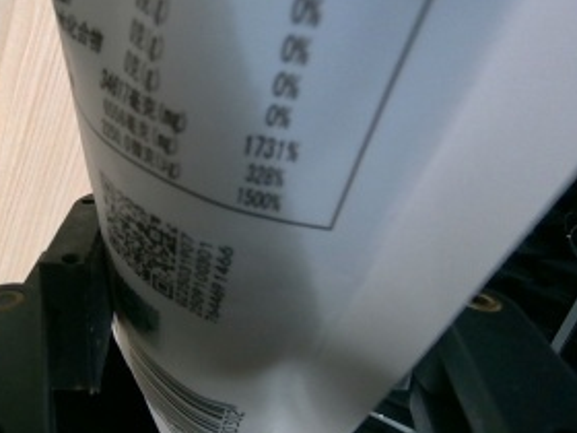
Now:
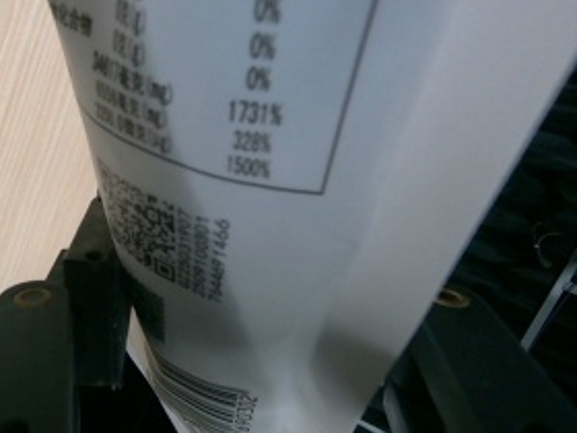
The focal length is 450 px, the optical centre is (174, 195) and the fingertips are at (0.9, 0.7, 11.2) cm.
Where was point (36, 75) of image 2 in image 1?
[55, 86]
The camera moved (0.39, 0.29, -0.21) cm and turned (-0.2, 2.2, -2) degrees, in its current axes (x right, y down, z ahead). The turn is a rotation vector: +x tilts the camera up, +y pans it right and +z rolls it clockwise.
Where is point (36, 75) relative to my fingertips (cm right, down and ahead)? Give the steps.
Match in image 1: (55, 86)
Lens distortion: small
With the camera's turn undone = (55, 86) rotated by (0.2, -2.2, 2) degrees = (40, 79)
Parallax in x = 40 - 36 = 4 px, too small to triangulate
Estimated depth: about 27.0 cm
Right of the camera: about -8.4 cm
Down from the camera: about -7.3 cm
Offset = (right, down, depth) - fingertips = (-8.4, -7.3, 27.0) - (0.9, 0.7, 11.2) = (-9.3, -8.0, 15.8) cm
Would the fingertips close on that exact spot? no
